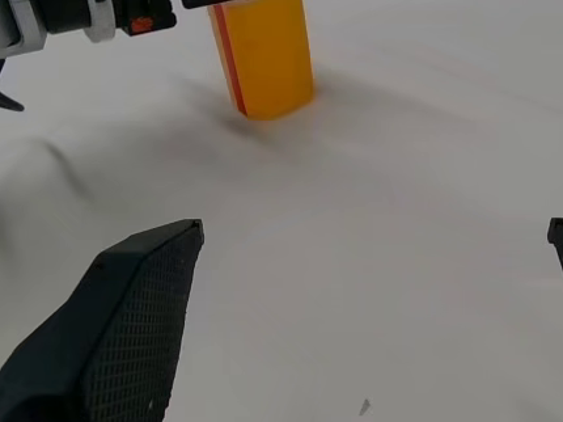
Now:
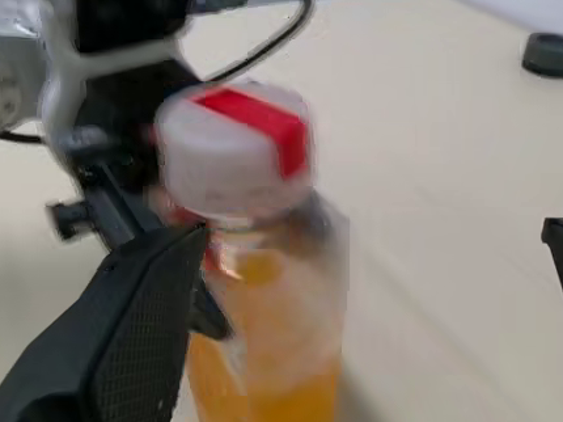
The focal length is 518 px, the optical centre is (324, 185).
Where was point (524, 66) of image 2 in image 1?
out of view
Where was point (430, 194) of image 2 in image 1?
[443, 71]
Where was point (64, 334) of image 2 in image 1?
on the gripper
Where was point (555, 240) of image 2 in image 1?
on the gripper
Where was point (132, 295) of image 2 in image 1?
on the gripper
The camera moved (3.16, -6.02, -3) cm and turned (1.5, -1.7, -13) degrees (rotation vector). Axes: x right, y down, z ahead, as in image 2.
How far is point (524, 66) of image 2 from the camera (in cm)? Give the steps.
Match in image 1: out of view, so can't triangulate
Depth ~ 64.2 cm
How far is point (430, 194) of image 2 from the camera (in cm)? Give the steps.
Match in image 1: (443, 71)
Lens distortion: small
Without the rotation = (443, 71) rotated by (-1.5, 1.7, 13) degrees = (480, 116)
Parallax in y = 116 - 194 = -78 px
Pixels from centre = 116 - 185 = -69 px
Depth = (focal length * move down - pixels from centre * move ahead) / parallax = (518 * (-6.02) - (-69) * (-3)) / (-78) = (-3118.36 - 207) / (-78) = -3325.36 / (-78) = 42.6 cm
